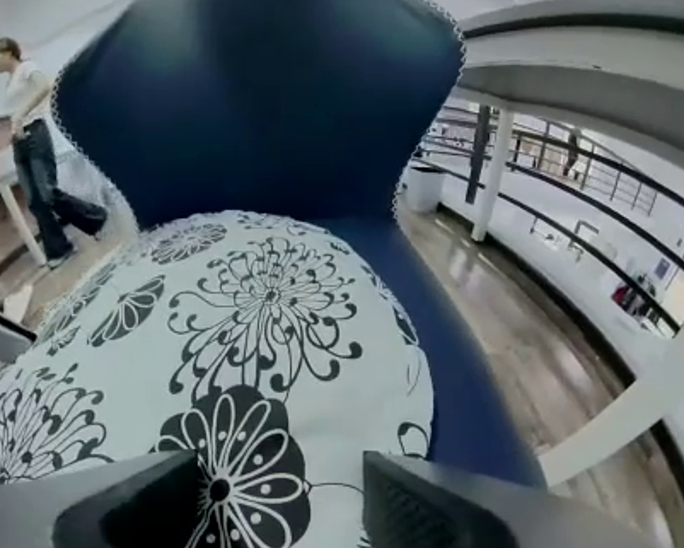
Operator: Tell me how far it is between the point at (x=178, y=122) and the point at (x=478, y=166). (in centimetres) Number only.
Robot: 179.9
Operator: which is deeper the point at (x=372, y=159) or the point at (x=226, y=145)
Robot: point at (x=372, y=159)
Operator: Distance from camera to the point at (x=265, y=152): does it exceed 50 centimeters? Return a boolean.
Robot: false
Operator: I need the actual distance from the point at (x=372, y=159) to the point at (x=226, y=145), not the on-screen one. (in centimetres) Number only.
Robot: 17.9
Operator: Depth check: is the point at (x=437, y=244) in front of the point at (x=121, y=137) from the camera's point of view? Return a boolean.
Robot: false
